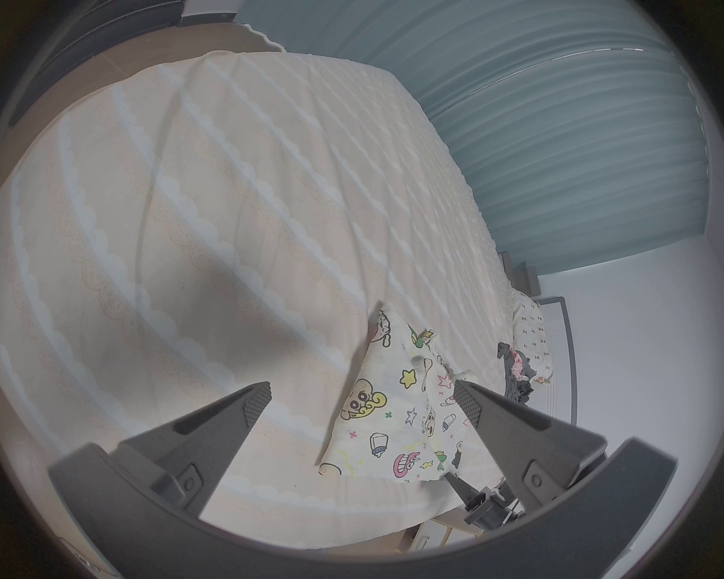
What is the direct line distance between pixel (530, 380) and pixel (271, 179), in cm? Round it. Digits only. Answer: 147
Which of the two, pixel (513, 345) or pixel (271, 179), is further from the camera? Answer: pixel (513, 345)
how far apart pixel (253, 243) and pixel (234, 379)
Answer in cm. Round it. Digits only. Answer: 12
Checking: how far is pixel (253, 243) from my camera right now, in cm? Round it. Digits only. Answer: 16
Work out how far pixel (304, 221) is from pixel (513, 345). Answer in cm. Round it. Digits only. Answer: 142
